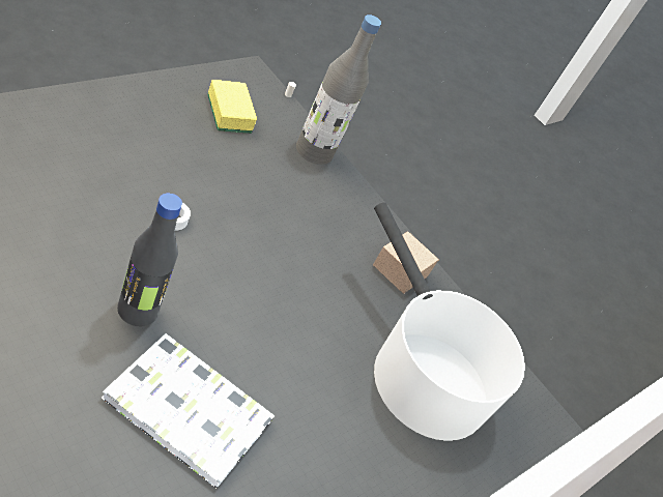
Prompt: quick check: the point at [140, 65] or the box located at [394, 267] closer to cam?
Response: The box located at [394, 267].

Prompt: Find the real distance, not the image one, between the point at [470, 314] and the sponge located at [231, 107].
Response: About 0.6 m.

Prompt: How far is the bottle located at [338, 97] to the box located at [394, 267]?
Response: About 0.3 m.

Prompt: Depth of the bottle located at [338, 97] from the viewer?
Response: About 1.5 m.

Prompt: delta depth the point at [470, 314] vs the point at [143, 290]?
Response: About 0.2 m.

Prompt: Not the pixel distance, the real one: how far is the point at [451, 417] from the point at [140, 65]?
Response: About 1.8 m.

